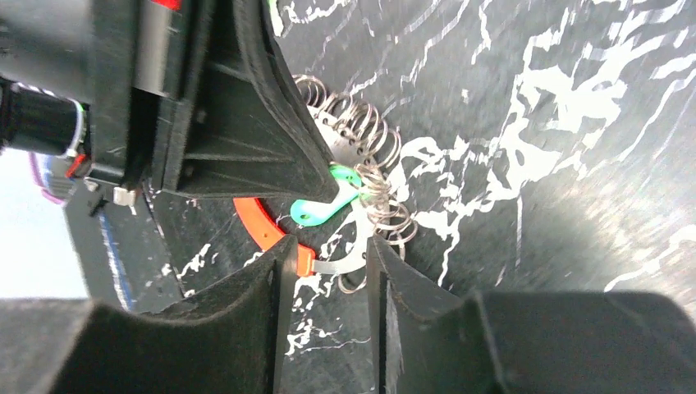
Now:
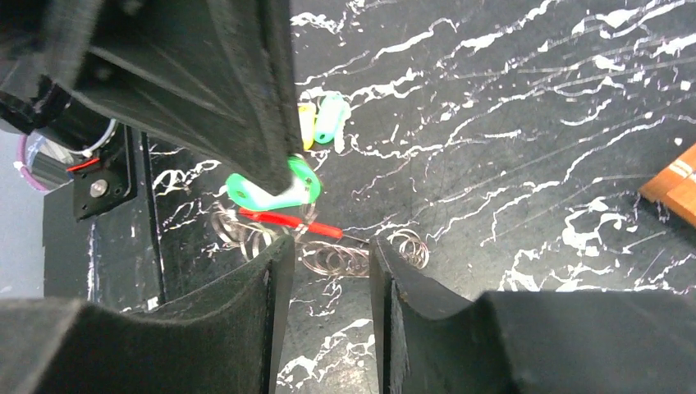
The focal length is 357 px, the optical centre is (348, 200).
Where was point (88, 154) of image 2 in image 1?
[73, 154]
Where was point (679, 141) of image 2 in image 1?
out of view
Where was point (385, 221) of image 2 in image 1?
[349, 87]
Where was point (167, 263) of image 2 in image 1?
[164, 227]
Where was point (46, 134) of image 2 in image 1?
[23, 146]
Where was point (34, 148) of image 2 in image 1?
[45, 169]
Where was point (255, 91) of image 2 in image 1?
moved
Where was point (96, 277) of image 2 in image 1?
[118, 263]
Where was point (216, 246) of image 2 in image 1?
hidden
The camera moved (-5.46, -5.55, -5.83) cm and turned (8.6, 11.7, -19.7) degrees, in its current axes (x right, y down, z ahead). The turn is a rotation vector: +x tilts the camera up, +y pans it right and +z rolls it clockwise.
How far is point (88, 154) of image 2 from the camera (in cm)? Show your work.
In image 1: (73, 154)
Lens distortion: small
Corrected for the turn = (73, 154) rotated by (-8.6, -11.7, 19.7) degrees = (-23, 85)
Disparity in x = -23 − 88 = -111 px
Pixels from centre = -23 − 348 = -371 px
Depth = (focal length × move right − pixels from centre × move ahead) ÷ disparity = (357 × (-5.46) − (-371) × (-5.83)) ÷ (-111) = (-1949.22 − 2162.93) ÷ (-111) = -4112.15 ÷ (-111) = 37.0 cm
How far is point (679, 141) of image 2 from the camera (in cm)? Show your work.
In image 1: out of view, so can't triangulate
Depth by eye ≈ 24.8 cm
